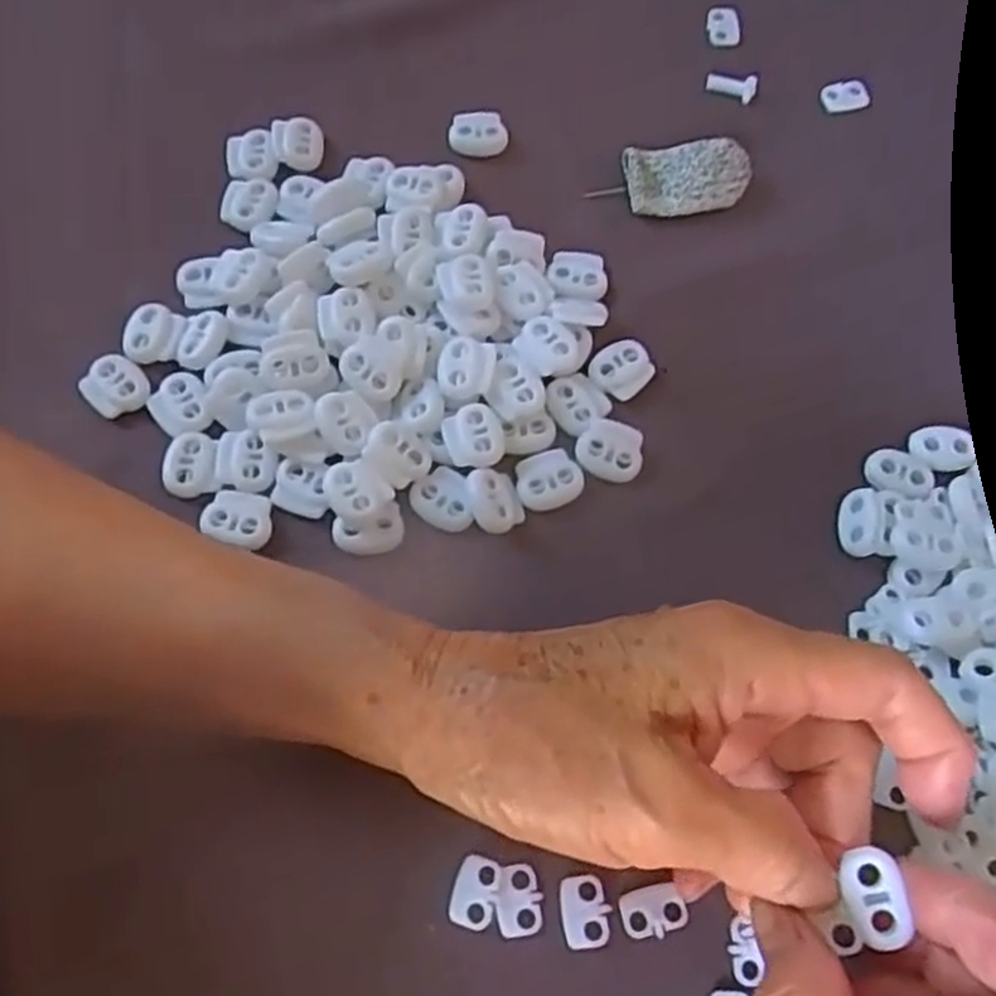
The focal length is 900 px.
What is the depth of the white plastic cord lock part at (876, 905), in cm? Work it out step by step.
Opposite edges: (862, 846), (889, 952)
Actual size ≈ 2.6 cm
Size in pixels = √((889 - 862)² + (952 - 846)²) = 109 px
Depth = focal length · actual size / size in pixels = 900 · 2.6 / 109 = 21.5 cm
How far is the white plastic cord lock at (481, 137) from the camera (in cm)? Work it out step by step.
Opposite edges: (447, 134), (508, 134)
Actual size ≈ 2.4 cm
Size in pixels = 508 - 447 = 61 px
Depth = focal length · actual size / size in pixels = 900 · 2.4 / 61 = 35.4 cm
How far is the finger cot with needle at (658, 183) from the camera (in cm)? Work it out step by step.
Opposite edges: (583, 195), (752, 175)
Actual size ≈ 6.4 cm
Size in pixels = √((752 - 583)² + (195 - 175)²) = 170 px
Depth = focal length · actual size / size in pixels = 900 · 6.4 / 170 = 33.9 cm
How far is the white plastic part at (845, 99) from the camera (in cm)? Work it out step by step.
Opposite edges: (820, 102), (870, 93)
Actual size ≈ 2.0 cm
Size in pixels = √((870 - 820)² + (102 - 93)²) = 51 px
Depth = focal length · actual size / size in pixels = 900 · 2.0 / 51 = 35.3 cm
